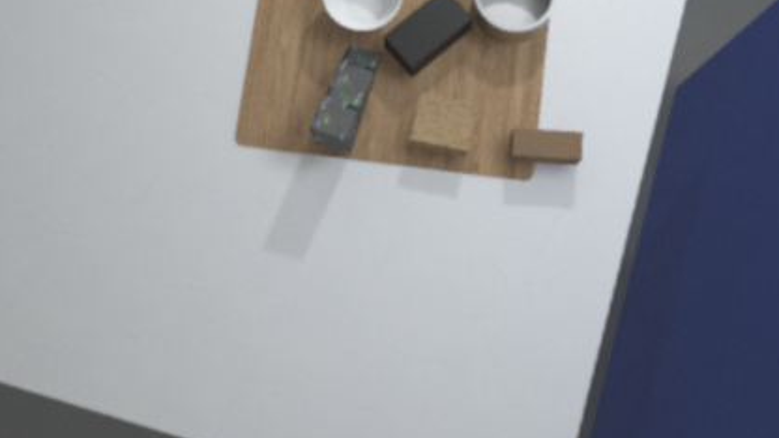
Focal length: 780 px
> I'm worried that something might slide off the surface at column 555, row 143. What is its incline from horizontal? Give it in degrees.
0 deg.
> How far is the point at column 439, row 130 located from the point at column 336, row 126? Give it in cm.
12.3 centimeters.
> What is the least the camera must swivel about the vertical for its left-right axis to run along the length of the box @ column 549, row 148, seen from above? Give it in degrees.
4 deg.
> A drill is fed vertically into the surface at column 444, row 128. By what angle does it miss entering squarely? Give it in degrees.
26 deg.
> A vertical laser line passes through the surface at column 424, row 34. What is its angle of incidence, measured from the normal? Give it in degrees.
0 deg.
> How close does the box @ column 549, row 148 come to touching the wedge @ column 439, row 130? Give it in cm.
4.5 centimeters.
